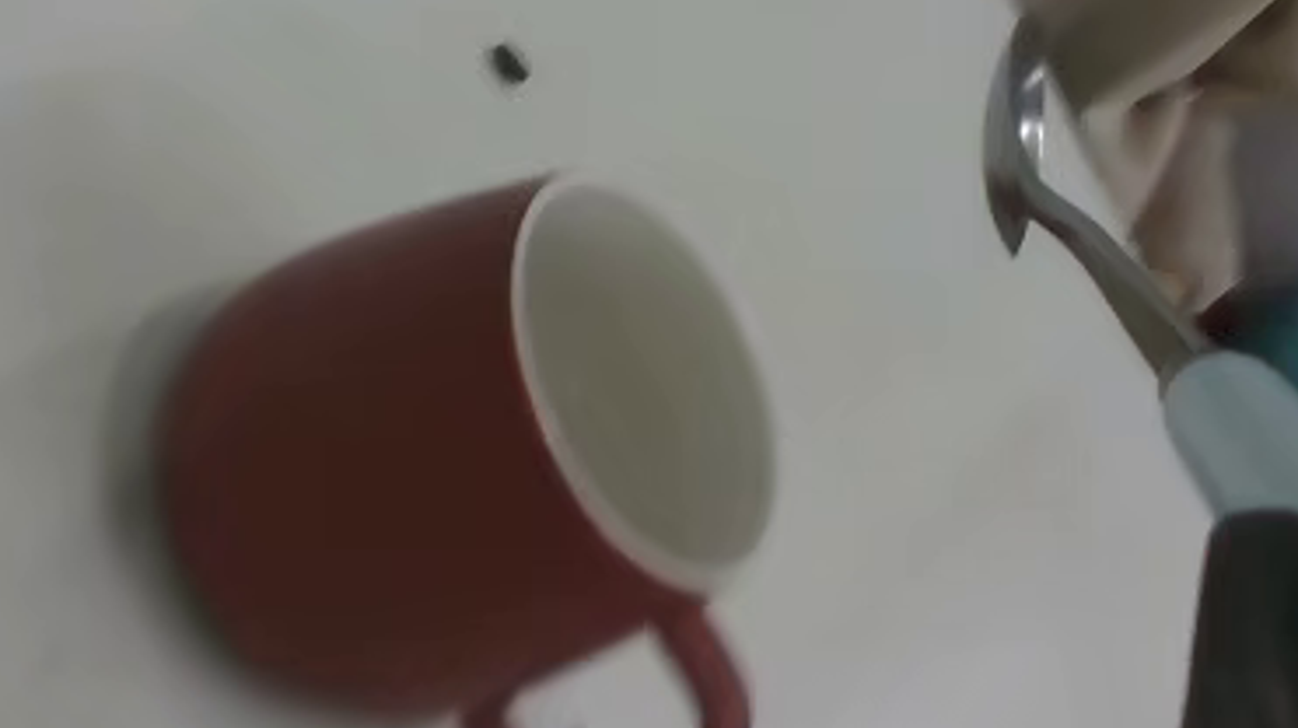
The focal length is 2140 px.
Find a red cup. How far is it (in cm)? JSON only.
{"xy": [467, 446], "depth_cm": 34.2}
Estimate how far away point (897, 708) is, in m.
0.579
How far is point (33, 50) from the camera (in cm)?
40.3
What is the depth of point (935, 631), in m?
0.617
